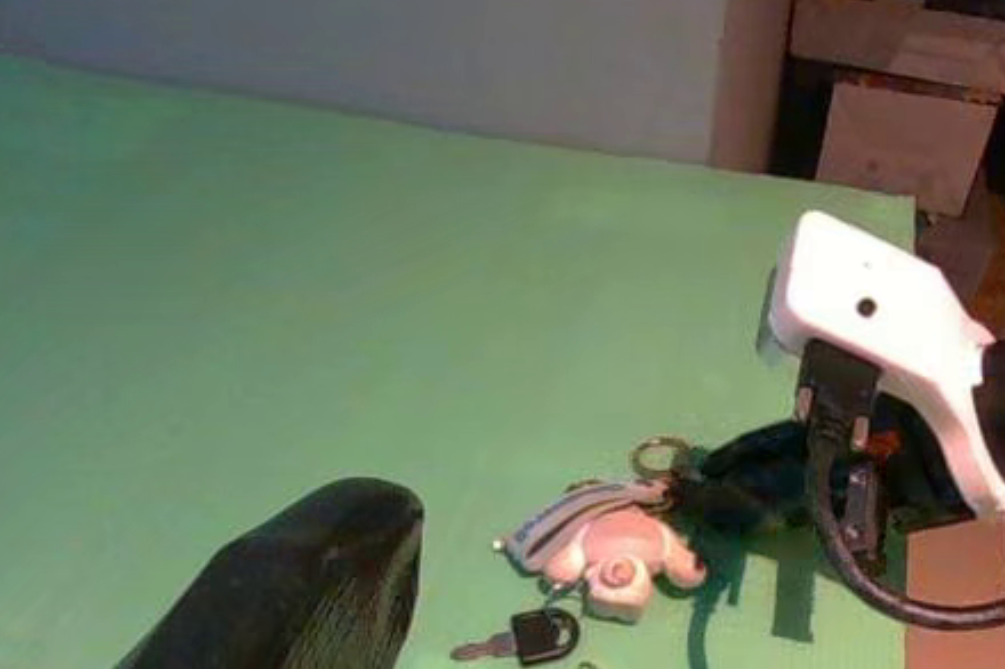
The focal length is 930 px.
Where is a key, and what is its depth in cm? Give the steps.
Location: (542, 633)
Opposite edges: (453, 658), (577, 627)
Apparent size = √((577 − 453)² + (658 − 627)²) = 128 px
Actual size ≈ 4.1 cm
Distance from the camera = focal length × actual size ÷ apparent size = 930 × 4.1 ÷ 128 = 29.8 cm
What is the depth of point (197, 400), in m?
0.367
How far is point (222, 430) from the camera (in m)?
0.357
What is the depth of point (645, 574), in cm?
31.4
